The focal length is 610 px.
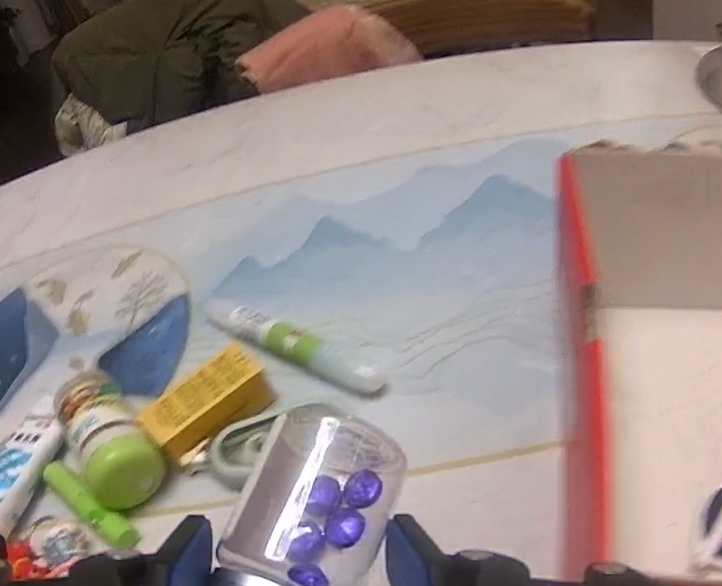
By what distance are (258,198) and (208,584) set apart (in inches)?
16.65

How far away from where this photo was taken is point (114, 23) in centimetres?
108.9

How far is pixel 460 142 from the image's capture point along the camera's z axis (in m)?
0.512

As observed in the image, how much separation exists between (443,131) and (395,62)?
23.5 centimetres

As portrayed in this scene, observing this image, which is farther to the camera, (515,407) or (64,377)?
(64,377)

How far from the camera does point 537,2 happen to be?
697 millimetres

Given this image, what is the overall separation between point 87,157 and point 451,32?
47.0cm

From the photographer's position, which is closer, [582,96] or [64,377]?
[64,377]

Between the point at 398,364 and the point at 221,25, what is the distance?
988mm

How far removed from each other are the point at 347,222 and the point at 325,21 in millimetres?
355

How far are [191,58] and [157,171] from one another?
0.682 metres

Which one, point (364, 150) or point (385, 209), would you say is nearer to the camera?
point (385, 209)

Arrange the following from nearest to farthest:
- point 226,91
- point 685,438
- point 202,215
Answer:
point 685,438 → point 202,215 → point 226,91

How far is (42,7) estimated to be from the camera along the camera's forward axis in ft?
13.164

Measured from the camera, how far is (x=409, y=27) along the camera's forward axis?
28.73 inches

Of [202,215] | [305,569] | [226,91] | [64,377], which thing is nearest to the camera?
[305,569]

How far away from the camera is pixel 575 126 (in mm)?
503

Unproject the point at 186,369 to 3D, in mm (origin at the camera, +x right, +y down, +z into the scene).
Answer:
(-114, 49, 387)

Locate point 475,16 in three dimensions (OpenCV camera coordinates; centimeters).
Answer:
(15.0, -35.6, 72.0)

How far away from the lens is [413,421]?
0.328 m

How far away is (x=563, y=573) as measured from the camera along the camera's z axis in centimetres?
25.2

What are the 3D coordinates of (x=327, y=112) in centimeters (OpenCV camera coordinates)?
(-3.0, -18.0, 59.3)

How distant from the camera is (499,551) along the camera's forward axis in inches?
10.50
